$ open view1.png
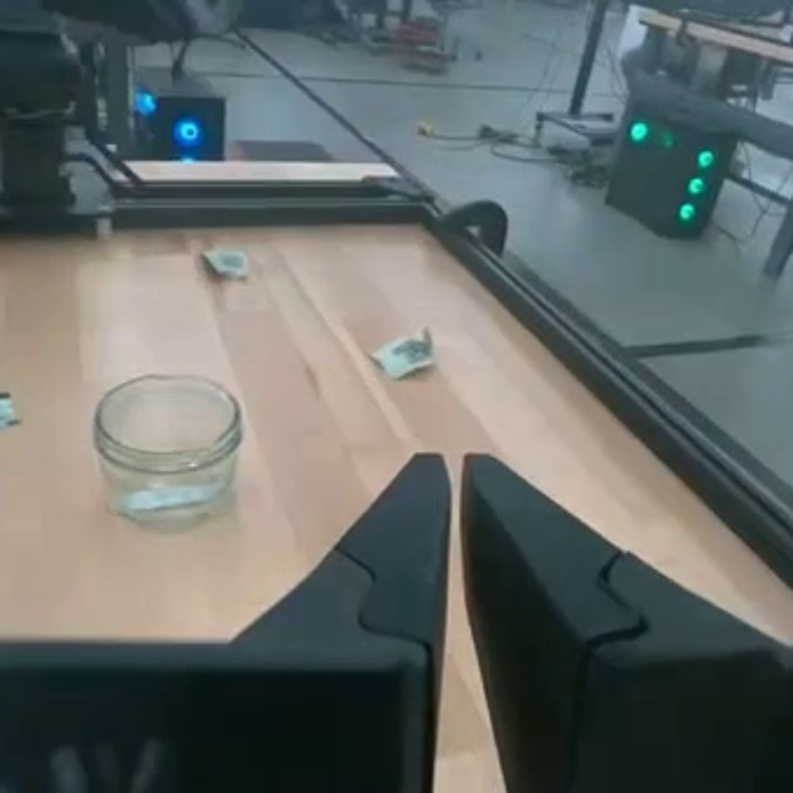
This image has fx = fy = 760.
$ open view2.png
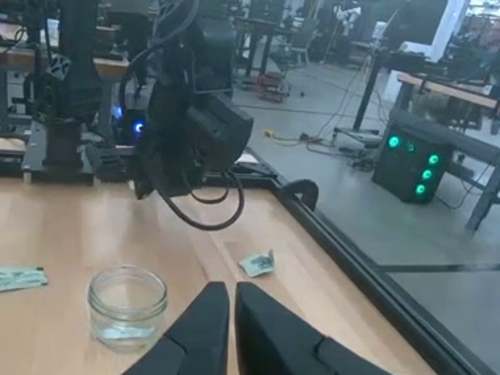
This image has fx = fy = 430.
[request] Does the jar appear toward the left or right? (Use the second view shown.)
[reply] left
